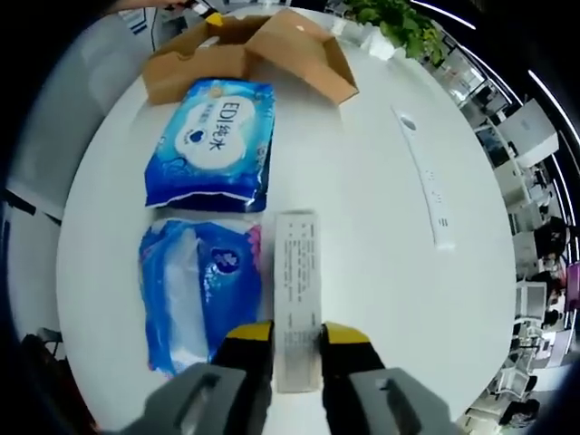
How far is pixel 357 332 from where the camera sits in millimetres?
91

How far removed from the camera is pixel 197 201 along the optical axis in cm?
15.2

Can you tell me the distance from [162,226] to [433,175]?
15.18 inches

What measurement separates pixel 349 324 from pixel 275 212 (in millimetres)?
133

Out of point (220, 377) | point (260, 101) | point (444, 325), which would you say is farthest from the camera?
point (444, 325)

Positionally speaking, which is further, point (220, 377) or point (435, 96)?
point (435, 96)

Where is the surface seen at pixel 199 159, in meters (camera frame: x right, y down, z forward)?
(-0.085, -0.063, 0.141)

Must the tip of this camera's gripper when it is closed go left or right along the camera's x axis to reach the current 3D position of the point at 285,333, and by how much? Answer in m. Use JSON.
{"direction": "left", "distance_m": 0.019}

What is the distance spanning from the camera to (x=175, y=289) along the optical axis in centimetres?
9.0

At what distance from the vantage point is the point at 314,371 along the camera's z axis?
8.8cm

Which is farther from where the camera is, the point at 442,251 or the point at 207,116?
the point at 442,251

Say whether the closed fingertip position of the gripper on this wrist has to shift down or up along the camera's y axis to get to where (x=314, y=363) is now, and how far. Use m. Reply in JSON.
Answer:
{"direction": "down", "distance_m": 0.019}

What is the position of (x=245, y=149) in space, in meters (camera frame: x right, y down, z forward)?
(-0.047, -0.075, 0.155)

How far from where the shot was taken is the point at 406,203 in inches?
9.00

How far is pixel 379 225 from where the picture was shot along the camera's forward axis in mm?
208

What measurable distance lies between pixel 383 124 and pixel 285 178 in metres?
0.220

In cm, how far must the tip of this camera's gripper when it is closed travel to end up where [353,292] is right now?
6.9

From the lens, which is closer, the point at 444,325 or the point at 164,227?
the point at 164,227

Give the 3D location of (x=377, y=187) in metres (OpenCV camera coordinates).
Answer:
(0.100, -0.058, 0.222)

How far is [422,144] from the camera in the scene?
0.287m

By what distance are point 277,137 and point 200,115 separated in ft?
0.312

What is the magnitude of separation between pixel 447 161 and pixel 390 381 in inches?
17.32

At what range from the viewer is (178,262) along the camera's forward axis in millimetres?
95

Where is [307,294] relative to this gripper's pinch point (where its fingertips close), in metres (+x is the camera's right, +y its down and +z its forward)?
(-0.006, -0.020, -0.021)

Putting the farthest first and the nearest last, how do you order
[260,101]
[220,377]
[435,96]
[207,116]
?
[435,96] → [260,101] → [207,116] → [220,377]

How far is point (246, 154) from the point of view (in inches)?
6.04

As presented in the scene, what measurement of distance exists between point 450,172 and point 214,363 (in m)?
0.464
